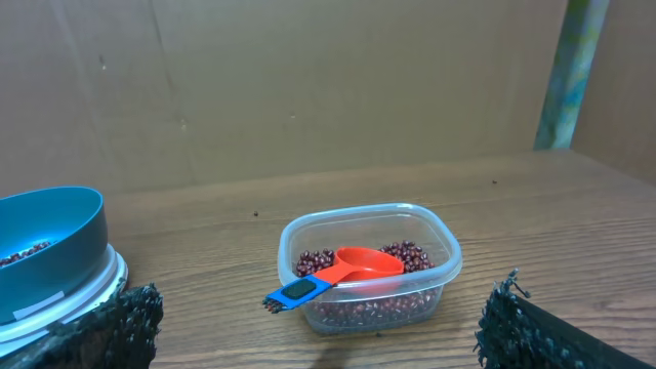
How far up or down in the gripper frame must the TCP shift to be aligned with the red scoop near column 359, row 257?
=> The up/down move of the end effector in its own frame that lines it up with the red scoop near column 359, row 257 is 13.8 centimeters down.
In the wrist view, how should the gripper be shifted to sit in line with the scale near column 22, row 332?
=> The move is 26.6 centimeters to the left and 16.8 centimeters down.
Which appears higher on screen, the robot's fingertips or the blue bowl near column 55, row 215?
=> The blue bowl near column 55, row 215 is higher in the photo.
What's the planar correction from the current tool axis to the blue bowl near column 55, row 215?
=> In the gripper frame, pointing the fingers straight at the blue bowl near column 55, row 215 calls for a shift of 32.2 centimeters to the left and 12.7 centimeters down.
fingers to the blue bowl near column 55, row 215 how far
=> Approximately 43.6 centimeters.
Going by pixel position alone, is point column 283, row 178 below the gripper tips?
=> Nope.
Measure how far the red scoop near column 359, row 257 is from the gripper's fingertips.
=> Approximately 24.9 centimeters.
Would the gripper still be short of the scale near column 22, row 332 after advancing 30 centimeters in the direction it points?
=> Nope.
